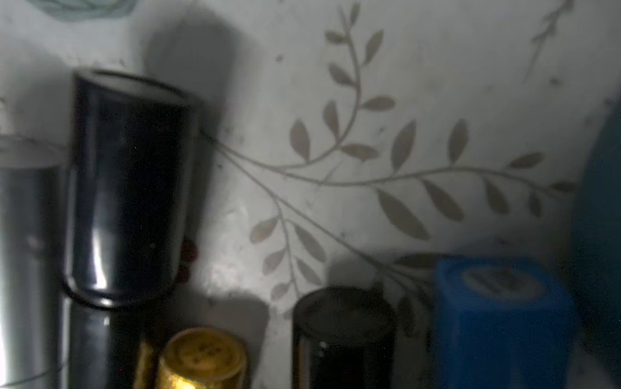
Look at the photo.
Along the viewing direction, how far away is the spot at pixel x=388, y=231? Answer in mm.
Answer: 78
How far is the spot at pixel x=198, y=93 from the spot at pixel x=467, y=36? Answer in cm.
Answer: 4.9
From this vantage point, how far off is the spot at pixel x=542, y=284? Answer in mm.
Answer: 64
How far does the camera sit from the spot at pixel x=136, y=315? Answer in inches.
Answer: 2.9
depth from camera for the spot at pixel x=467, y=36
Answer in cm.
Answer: 6.8
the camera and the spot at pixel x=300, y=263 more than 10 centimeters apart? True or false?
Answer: false
